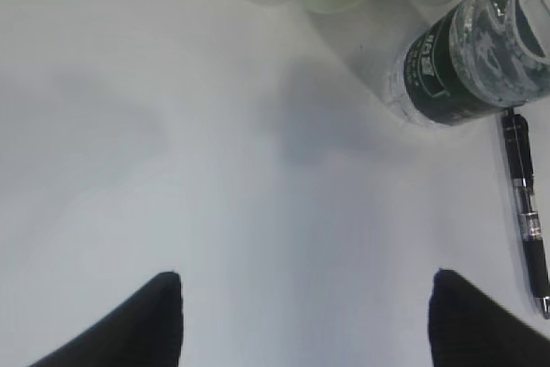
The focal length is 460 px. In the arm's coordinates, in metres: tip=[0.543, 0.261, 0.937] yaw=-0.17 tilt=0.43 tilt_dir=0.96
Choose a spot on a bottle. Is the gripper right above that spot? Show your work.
Bottle: at (516, 43)
Going straight down, the gripper lands at: (252, 240)
Gap right in the picture ~ 0.089 m
Gap up in the picture ~ 0.087 m
Picture right, in the arm's axes = (cos(yaw), sin(yaw)) = (cos(-0.17), sin(-0.17)) = (0.986, -0.169)
Picture up, in the arm's axes = (-sin(yaw), cos(yaw)) = (0.169, 0.986)
Move = gap right * picture right + gap up * picture up = 0.089 * (0.986, -0.169) + 0.087 * (0.169, 0.986) = (0.102, 0.071) m
Target = tip + move = (0.543, 0.261) + (0.102, 0.071) = (0.645, 0.332) m
Length of the move = sqrt(0.102**2 + 0.071**2) = 0.124 m
Lined up (within 0.02 m)? 0.124 >= 0.02, so no
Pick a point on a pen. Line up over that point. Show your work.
Pen: at (514, 125)
Going straight down, the gripper lands at: (252, 240)
Gap right in the picture ~ 0.173 m
Gap up in the picture ~ 0.075 m
Picture right, in the arm's axes = (cos(yaw), sin(yaw)) = (cos(-0.17), sin(-0.17)) = (0.986, -0.169)
Picture up, in the arm's axes = (-sin(yaw), cos(yaw)) = (0.169, 0.986)
Move = gap right * picture right + gap up * picture up = 0.173 * (0.986, -0.169) + 0.075 * (0.169, 0.986) = (0.183, 0.045) m
Target = tip + move = (0.543, 0.261) + (0.183, 0.045) = (0.726, 0.306) m
Length of the move = sqrt(0.183**2 + 0.045**2) = 0.188 m
Lined up to begin with (within 0.02 m)? 0.188 >= 0.02, so no
